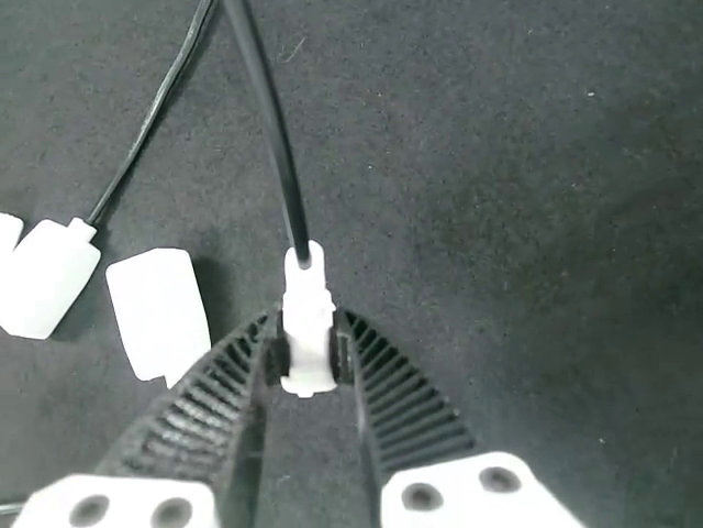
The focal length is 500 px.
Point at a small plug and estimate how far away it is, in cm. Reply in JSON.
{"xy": [305, 314], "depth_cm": 12.4}
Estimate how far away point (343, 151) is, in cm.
20.5
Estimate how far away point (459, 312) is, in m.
0.18
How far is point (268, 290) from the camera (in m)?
0.20
